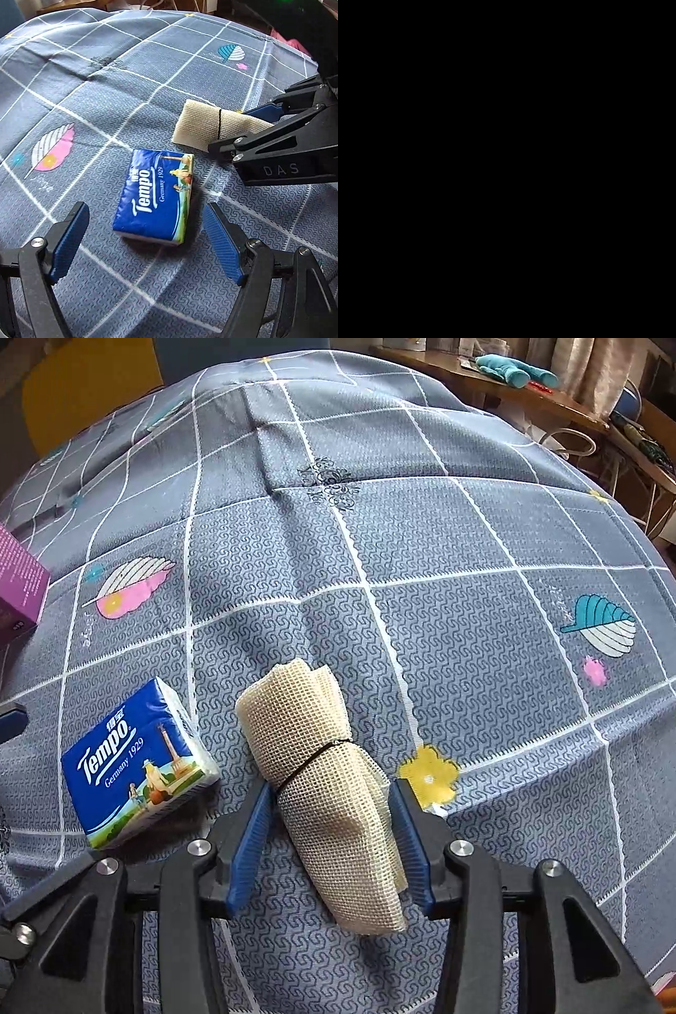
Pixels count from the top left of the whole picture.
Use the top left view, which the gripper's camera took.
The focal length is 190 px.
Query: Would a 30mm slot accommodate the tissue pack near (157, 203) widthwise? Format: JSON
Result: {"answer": false}
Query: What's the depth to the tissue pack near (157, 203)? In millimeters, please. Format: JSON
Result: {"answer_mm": 133}
